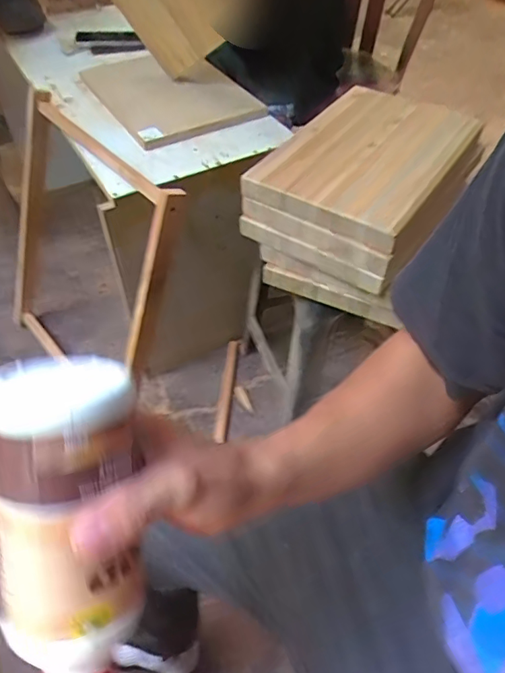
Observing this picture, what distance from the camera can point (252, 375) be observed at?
1.34 meters

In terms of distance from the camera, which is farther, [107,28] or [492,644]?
[107,28]

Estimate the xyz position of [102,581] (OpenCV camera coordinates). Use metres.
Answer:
(-0.074, 0.121, 0.250)

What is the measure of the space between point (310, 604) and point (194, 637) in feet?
1.44

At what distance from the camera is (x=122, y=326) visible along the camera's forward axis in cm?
150.0

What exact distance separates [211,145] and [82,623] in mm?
960

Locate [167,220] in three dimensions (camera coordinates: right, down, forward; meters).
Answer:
(-0.144, -0.196, 0.857)

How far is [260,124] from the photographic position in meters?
1.13

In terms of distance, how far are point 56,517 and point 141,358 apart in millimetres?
952

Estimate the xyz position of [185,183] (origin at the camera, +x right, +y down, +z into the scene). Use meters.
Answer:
(-0.123, -0.281, 0.932)

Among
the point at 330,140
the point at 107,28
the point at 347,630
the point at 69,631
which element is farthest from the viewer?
the point at 107,28

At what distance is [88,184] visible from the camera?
5.889 feet

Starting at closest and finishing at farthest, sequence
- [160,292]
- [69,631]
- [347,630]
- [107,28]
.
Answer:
[69,631], [347,630], [160,292], [107,28]

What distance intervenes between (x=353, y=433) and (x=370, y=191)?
52.7 cm

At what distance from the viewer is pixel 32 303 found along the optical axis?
1426 mm

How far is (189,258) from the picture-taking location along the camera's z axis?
3.274 ft

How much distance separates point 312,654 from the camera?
0.43 metres

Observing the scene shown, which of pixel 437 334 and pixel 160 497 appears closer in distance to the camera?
pixel 160 497

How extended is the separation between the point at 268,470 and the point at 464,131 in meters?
0.82

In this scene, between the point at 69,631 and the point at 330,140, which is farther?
the point at 330,140

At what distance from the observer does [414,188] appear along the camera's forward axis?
2.522 ft

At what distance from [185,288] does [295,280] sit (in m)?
0.28

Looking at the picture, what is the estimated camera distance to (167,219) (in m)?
0.85
